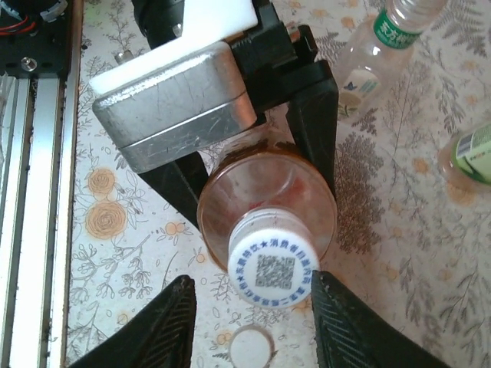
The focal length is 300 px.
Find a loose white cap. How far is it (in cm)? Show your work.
Pixel: (249, 347)
Edge pixels: (229, 346), (274, 346)
Apparent size = 274 - 229 = 45 px
Real size ≈ 4.3 cm
Distance = focal length · real size / apparent size = 300 · 4.3 / 45 = 28.7 cm
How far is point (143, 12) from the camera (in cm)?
15.3
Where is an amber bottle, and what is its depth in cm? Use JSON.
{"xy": [265, 195], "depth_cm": 13.0}
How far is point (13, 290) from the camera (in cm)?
26.7
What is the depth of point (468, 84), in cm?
40.7
